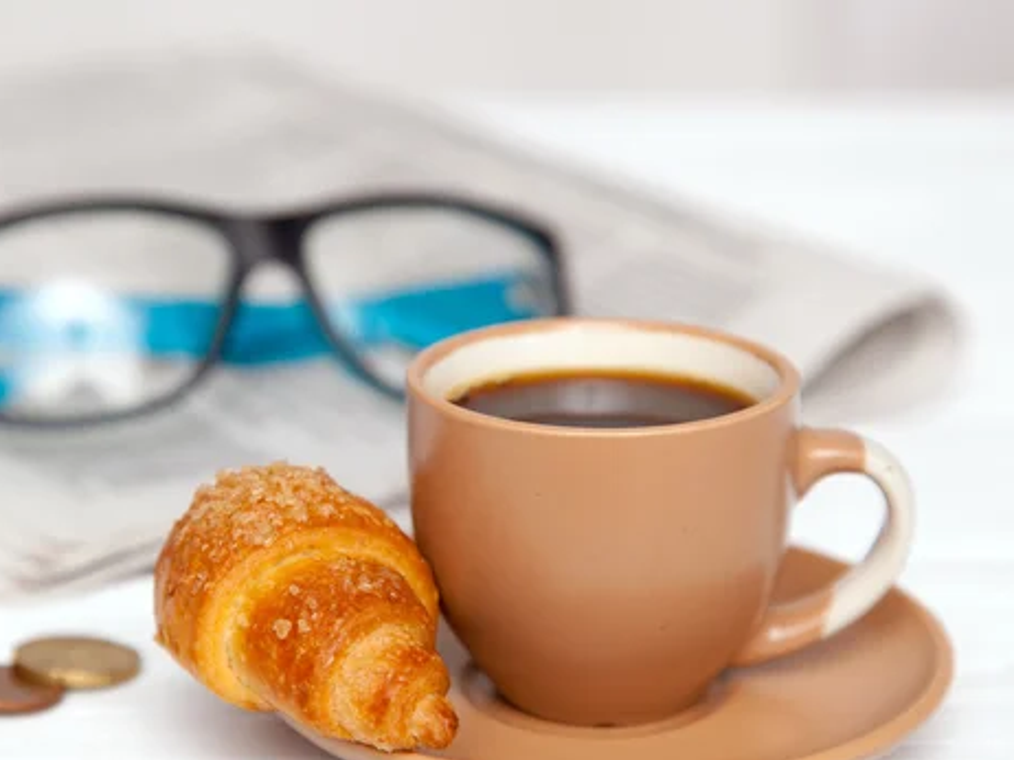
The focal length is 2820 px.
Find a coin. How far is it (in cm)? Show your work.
Position in the image: (75, 662)
Edge pixels: (14, 660), (139, 664)
Size in the image = √((139 − 14)² + (664 − 660)²) = 125 px
Actual size ≈ 2.3 cm
Distance from the camera = focal length × actual size / size in the image = 2820 × 2.3 / 125 = 51.9 cm
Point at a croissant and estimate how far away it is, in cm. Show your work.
Position in the image: (306, 607)
Edge pixels: (187, 512), (455, 730)
Size in the image = √((455 − 187)² + (730 − 512)²) = 345 px
Actual size ≈ 5.7 cm
Distance from the camera = focal length × actual size / size in the image = 2820 × 5.7 / 345 = 46.6 cm
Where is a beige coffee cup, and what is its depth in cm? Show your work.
Position in the image: (628, 521)
Edge pixels: (413, 490), (900, 561)
Size in the image = √((900 − 413)² + (561 − 490)²) = 492 px
Actual size ≈ 8.2 cm
Distance from the camera = focal length × actual size / size in the image = 2820 × 8.2 / 492 = 47.0 cm
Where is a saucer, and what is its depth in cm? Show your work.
Position in the image: (696, 743)
Edge pixels: (328, 752), (951, 668)
Size in the image = √((951 − 328)² + (752 − 668)²) = 629 px
Actual size ≈ 10.5 cm
Distance from the camera = focal length × actual size / size in the image = 2820 × 10.5 / 629 = 47.1 cm
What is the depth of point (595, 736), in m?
0.477
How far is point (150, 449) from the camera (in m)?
0.665
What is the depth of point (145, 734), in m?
0.500
